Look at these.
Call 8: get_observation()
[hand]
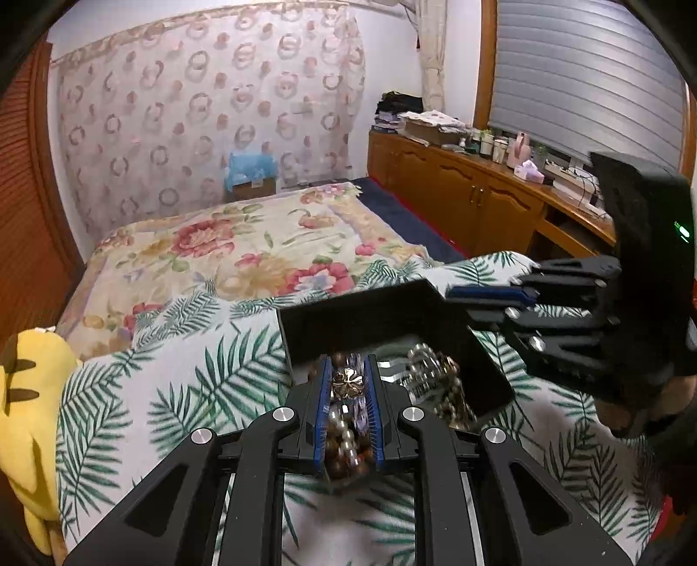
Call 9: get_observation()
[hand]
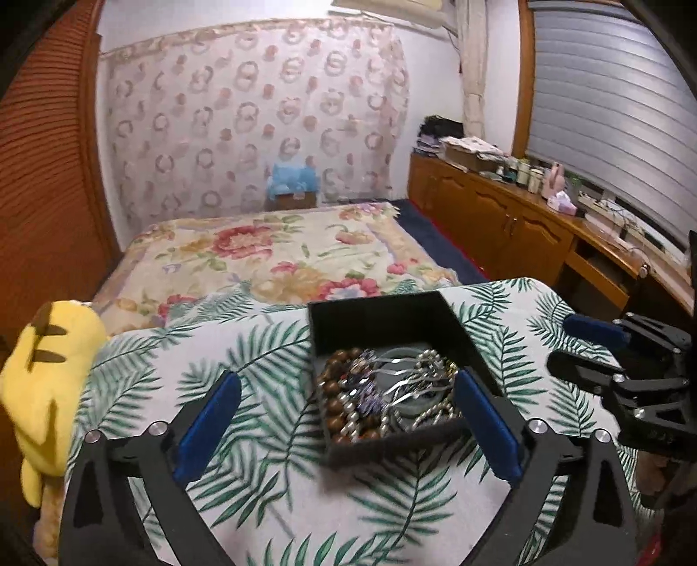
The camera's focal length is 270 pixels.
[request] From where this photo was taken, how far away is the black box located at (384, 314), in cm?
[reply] roughly 24.5cm
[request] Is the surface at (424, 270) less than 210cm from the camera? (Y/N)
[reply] Y
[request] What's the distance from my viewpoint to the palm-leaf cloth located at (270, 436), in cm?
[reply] roughly 18.5cm
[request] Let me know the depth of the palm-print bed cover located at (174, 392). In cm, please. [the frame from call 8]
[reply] roughly 18.4cm
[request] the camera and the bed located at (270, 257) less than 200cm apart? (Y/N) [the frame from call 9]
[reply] Y
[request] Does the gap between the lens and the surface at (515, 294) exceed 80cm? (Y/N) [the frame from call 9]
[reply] N
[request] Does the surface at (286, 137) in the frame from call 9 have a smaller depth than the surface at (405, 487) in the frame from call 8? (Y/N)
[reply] N
